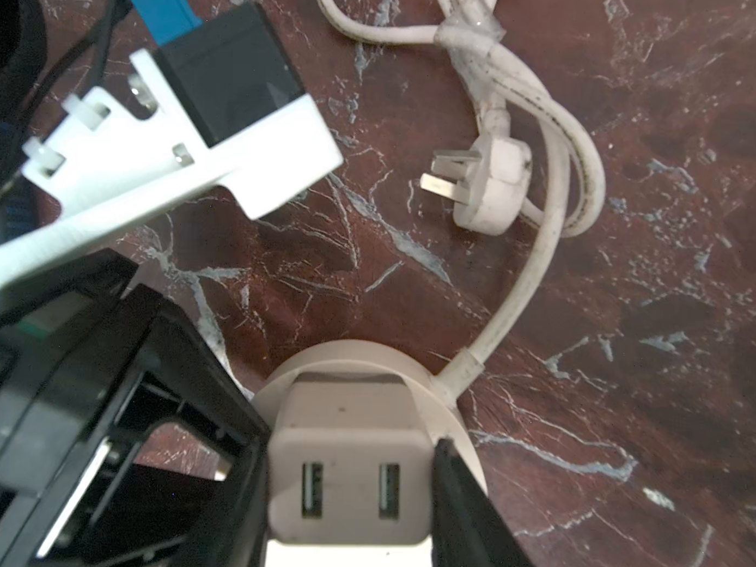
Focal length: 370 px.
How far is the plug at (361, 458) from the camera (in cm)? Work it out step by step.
Actual size ≈ 3.8 cm
Edge pixels: (268, 457), (431, 460)
Size in the image = √((431 − 268)² + (460 − 457)²) = 163 px
Distance from the camera = focal length × actual size / size in the image = 370 × 3.8 / 163 = 8.6 cm
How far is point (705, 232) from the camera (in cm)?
15.2
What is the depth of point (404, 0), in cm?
18.8
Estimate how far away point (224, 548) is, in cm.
6.3
